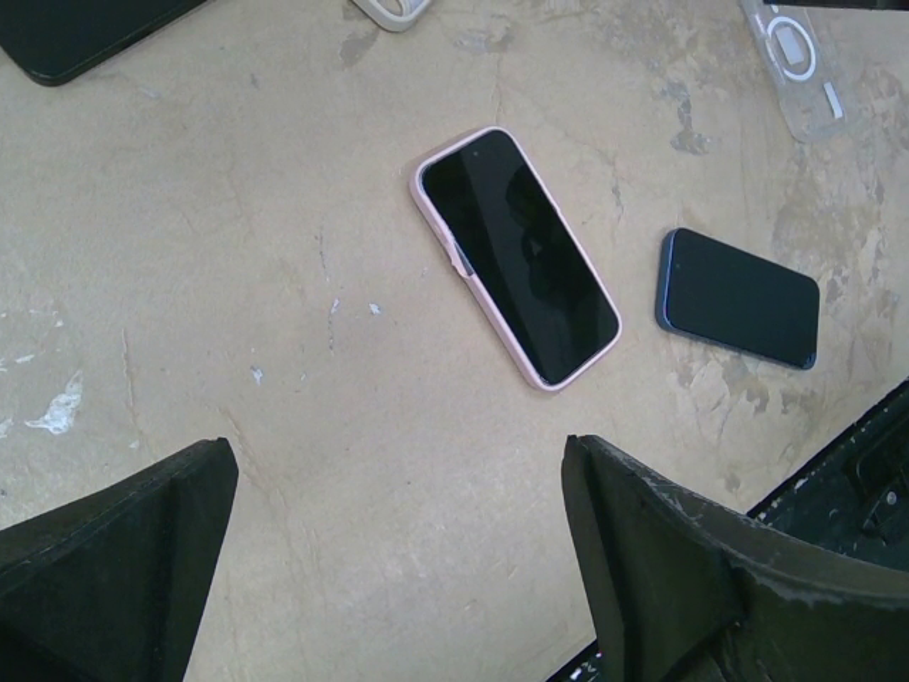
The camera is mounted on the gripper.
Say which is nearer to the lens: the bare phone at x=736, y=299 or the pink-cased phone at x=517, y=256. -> The pink-cased phone, I think.
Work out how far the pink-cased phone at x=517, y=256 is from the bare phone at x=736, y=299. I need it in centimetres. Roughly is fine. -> It's about 17 centimetres.
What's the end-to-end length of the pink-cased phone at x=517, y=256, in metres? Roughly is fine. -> Looks like 0.15 metres.
